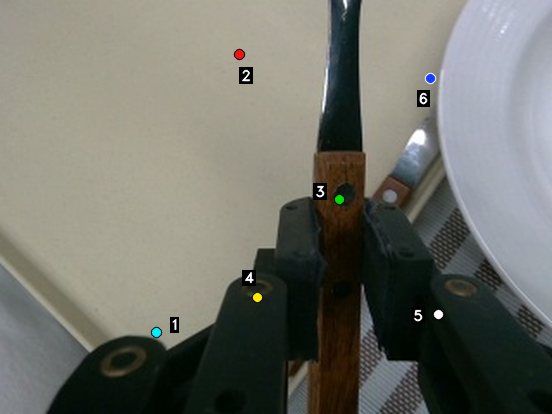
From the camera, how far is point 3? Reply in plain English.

From the lens, point 3 is about 0.091 m away.

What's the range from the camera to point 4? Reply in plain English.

Looking through the camera, point 4 is about 0.068 m away.

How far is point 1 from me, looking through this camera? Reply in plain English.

The range from the camera to point 1 is 0.184 m.

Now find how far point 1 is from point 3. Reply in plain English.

The distance from point 3 to point 1 is 0.133 m.

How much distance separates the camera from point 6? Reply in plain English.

The camera's distance to point 6 comes out to 0.178 m.

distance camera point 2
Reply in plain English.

The distance between the lens and point 2 is 0.208 m.

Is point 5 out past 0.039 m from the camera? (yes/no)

yes

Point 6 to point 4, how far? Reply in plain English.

The Euclidean distance from point 6 to point 4 measures 0.157 m.

